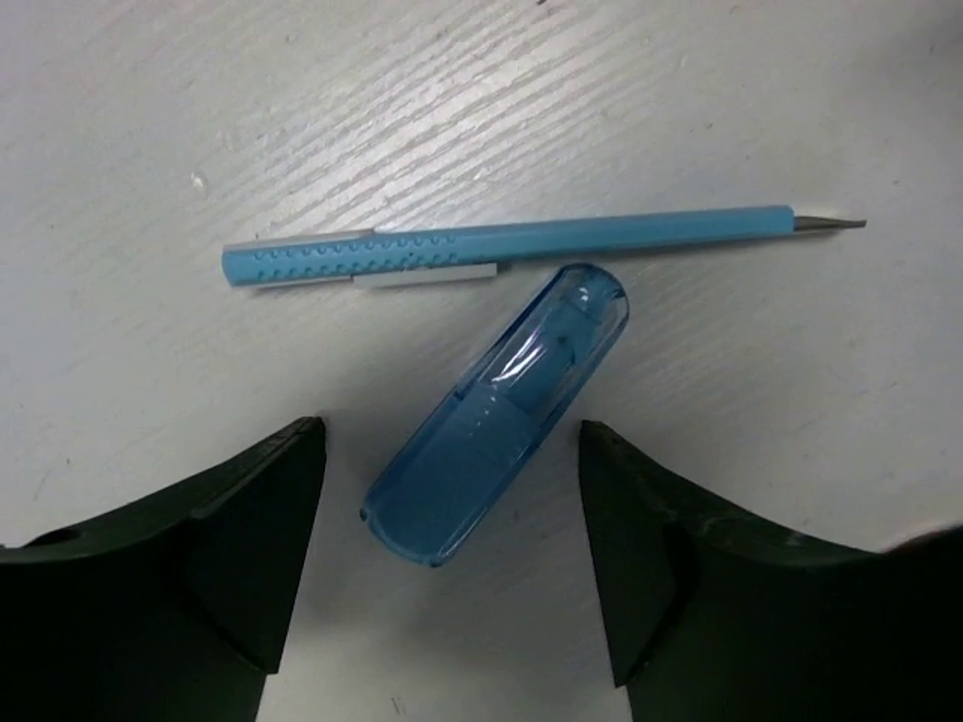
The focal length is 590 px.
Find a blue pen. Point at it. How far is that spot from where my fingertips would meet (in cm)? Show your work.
Where the fingertips would meet: pixel (448, 433), depth ≈ 14.9 cm
Blue pen: pixel (446, 254), depth ≈ 12.8 cm
Ahead = object depth - fingertip depth = 12.8 - 14.9 = -2.1 cm
Right of the fingertips ≈ 0.0 cm
Down from the fingertips ≈ -4.1 cm
Straight-line distance = √(ahead² + right² + down²) = √((-2.1)² + 0.0² + (-4.1)²) = 4.6 cm
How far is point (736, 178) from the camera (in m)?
0.138
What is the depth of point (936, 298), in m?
0.142
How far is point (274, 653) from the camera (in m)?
0.113
